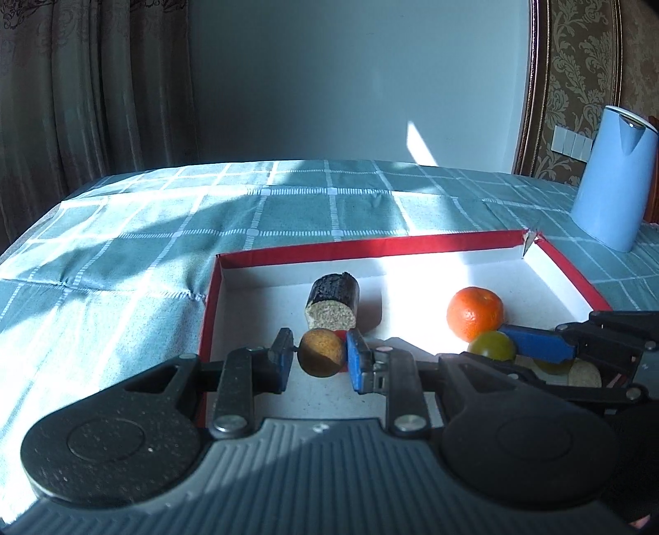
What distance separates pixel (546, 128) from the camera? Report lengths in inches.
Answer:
28.2 in.
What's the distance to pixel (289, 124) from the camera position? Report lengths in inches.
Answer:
Estimated at 40.9 in.
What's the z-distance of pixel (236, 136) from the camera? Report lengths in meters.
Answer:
It's about 1.103 m away.
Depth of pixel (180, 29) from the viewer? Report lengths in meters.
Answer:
Maybe 0.843 m.
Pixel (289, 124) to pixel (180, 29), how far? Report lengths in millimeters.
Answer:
Around 621 mm.
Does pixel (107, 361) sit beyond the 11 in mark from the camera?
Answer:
nope
